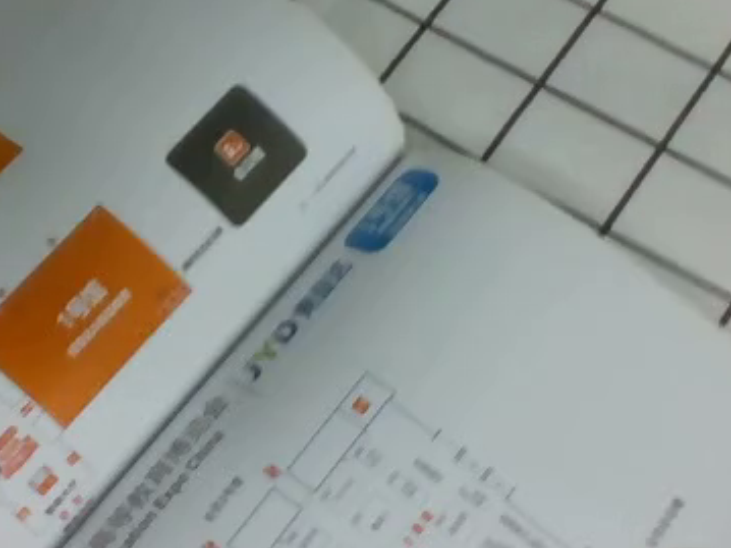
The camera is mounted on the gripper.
Of the two, the book at (418, 410) and the spot at pixel (479, 102), the farther is the spot at pixel (479, 102).
The spot at pixel (108, 329) has a depth from the camera of 41.1 cm.
Relative to the camera, the spot at pixel (115, 536) sits at a depth of 37.5 cm.
The spot at pixel (7, 265) has a depth from the camera of 42.2 cm.
Behind the spot at pixel (697, 500), at a greater camera distance, sits the spot at pixel (208, 70), by 7.9 cm.
The distance between the camera and the spot at pixel (257, 463) comes out to 38.2 cm.
